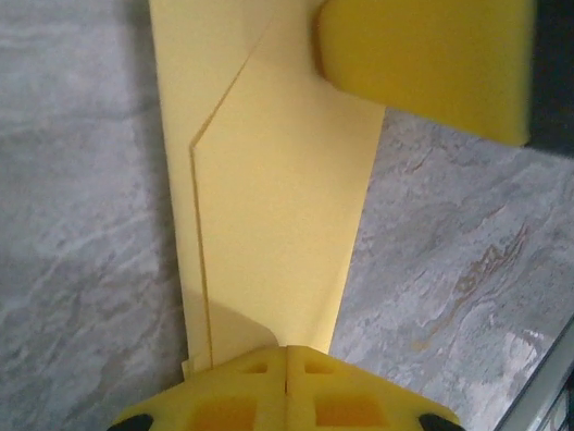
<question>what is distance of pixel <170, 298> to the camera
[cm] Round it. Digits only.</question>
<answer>8</answer>
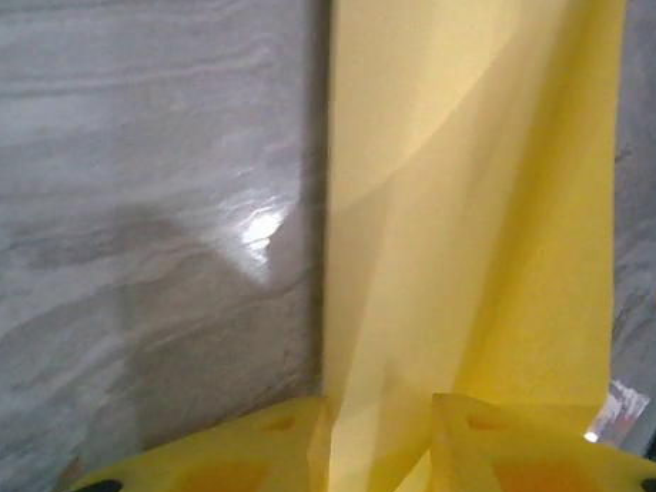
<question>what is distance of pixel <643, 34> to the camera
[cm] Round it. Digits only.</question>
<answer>14</answer>
